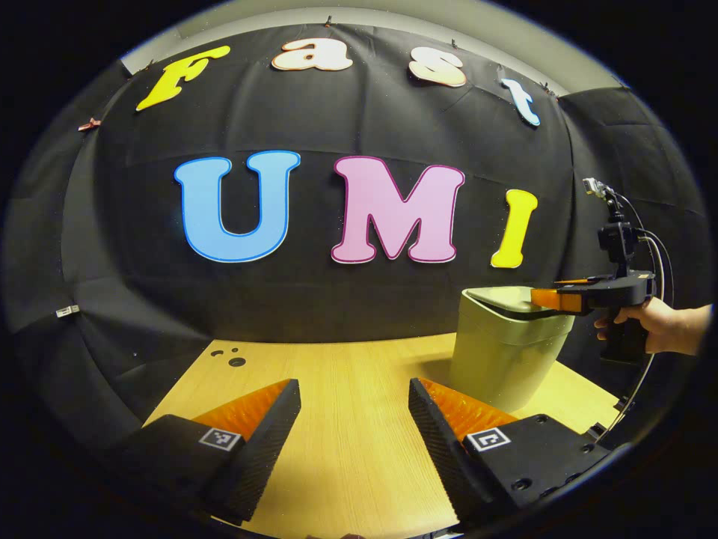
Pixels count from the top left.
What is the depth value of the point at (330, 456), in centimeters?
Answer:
From the viewpoint of this photo, the point at (330, 456) is 30.3 cm away.
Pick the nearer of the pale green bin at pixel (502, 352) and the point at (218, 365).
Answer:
Comparing how far the pale green bin at pixel (502, 352) and the point at (218, 365) are from the camera, the nearer is the pale green bin at pixel (502, 352).
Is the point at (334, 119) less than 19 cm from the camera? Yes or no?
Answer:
No.
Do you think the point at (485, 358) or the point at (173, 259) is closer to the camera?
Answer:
Out of the point at (485, 358) and the point at (173, 259), closest to the camera is the point at (485, 358).
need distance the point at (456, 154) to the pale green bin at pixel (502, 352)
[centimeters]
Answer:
Taking depth into account, the point at (456, 154) and the pale green bin at pixel (502, 352) are 58.0 cm apart.
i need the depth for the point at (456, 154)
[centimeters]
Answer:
The image puts the point at (456, 154) at a depth of 56.9 cm.
